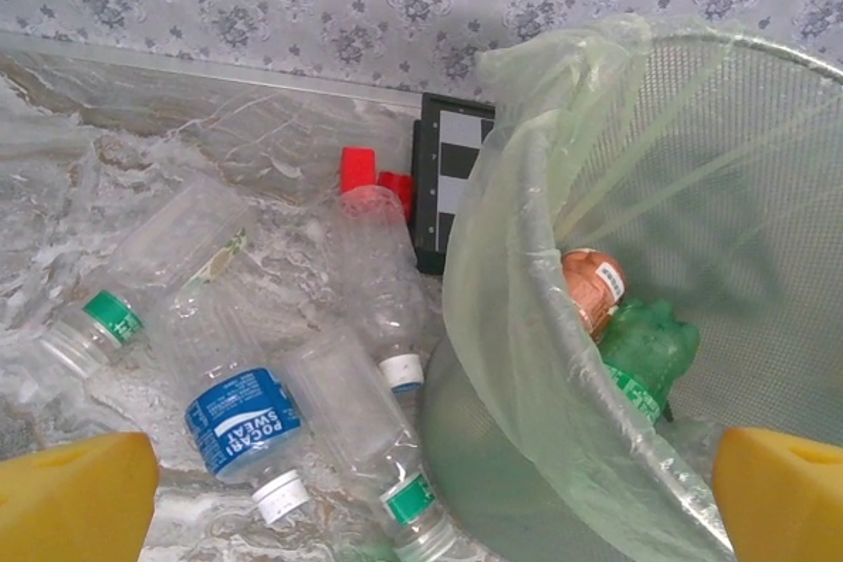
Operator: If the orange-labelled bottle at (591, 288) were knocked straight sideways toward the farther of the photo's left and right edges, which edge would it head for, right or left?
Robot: Left.
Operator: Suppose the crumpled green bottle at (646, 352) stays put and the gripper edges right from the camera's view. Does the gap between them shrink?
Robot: Yes.
